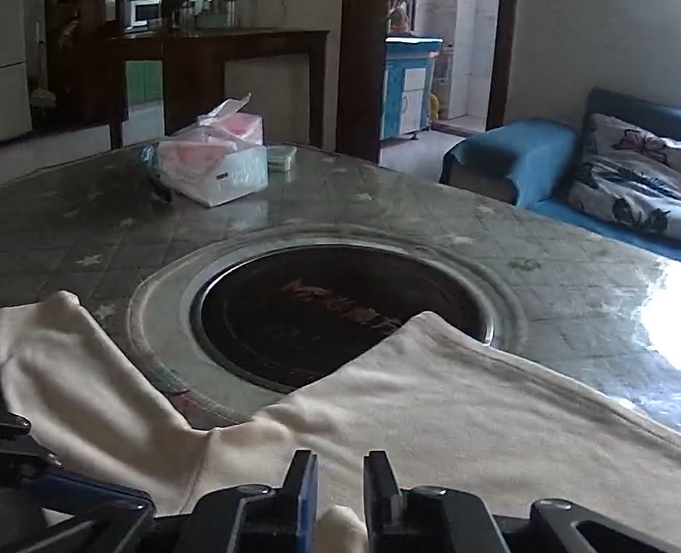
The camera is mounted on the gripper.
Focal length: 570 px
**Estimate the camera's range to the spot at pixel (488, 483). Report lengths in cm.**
28.1 centimeters

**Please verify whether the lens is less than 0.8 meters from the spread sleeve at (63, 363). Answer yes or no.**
Yes

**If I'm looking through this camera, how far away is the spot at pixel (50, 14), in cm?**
383.2 centimeters

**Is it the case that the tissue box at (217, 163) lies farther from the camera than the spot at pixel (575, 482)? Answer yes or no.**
Yes

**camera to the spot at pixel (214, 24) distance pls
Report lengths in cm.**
268.0 centimeters

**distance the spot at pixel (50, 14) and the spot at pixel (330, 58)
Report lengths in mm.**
2805 millimeters

